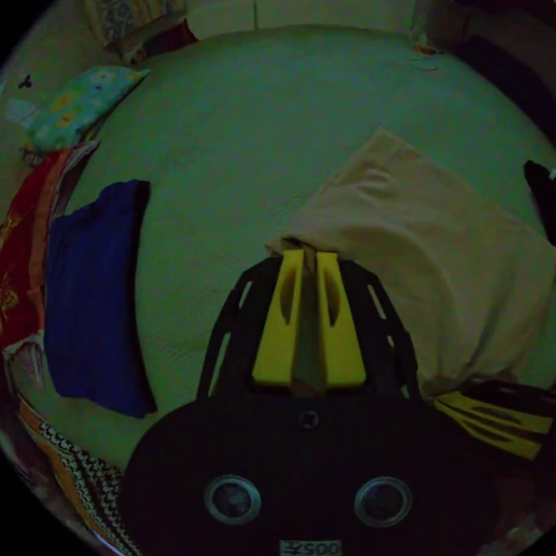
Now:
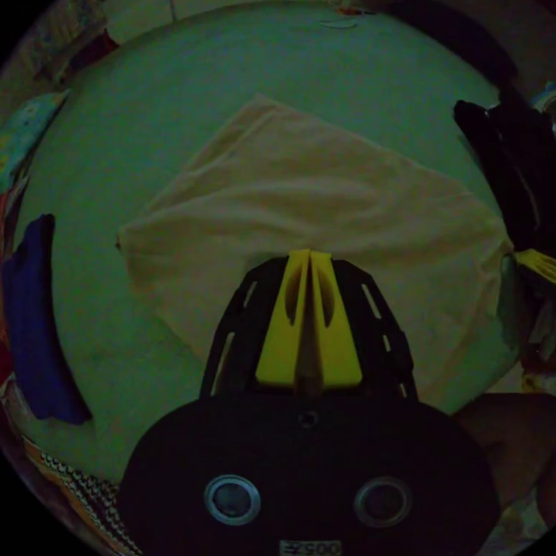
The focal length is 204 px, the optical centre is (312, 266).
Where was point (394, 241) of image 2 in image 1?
[495, 274]
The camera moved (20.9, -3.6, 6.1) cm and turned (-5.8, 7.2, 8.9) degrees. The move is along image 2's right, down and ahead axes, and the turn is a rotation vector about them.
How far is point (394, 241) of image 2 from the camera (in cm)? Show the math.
Same point in image 1: (495, 274)
Lens distortion: too large to triangulate
Estimated depth: about 31.3 cm
